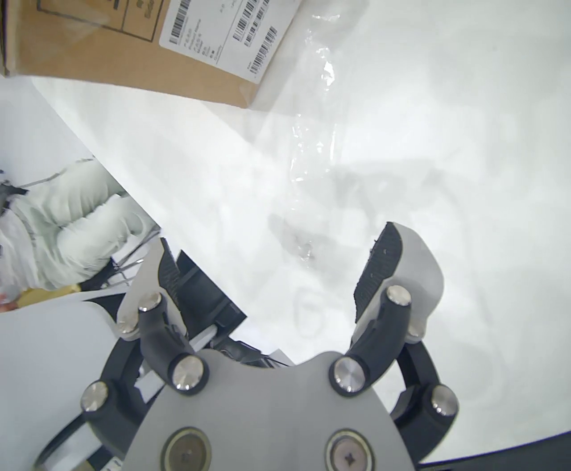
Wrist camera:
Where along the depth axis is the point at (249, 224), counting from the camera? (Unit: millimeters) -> 242 mm
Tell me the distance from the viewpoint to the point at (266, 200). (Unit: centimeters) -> 22.1 cm
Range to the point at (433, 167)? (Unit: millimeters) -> 146 mm
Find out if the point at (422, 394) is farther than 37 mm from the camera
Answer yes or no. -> yes
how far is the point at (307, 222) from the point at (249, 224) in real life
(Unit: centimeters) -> 7.0 cm
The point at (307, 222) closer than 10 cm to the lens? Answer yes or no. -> no
